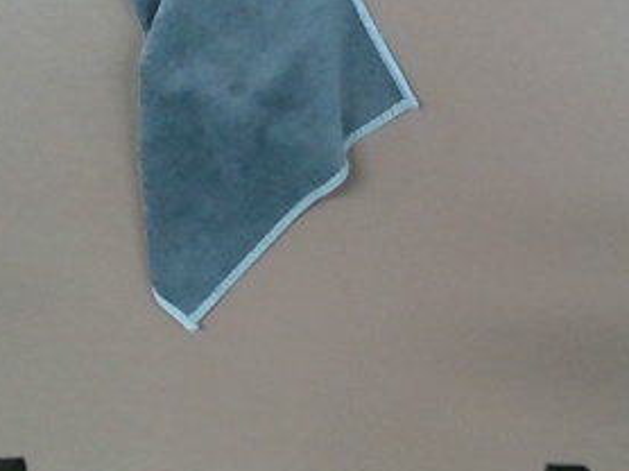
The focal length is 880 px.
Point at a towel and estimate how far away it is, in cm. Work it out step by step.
Pixel: (245, 103)
Edges: (139, 106), (405, 81)
Apparent size = √((405 − 139)² + (106 − 81)²) = 267 px
Physical size ≈ 16.9 cm
Distance from the camera = focal length × physical size / apparent size = 880 × 16.9 / 267 = 55.7 cm
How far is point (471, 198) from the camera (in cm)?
56.8
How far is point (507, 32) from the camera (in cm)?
54.8
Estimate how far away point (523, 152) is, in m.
0.562
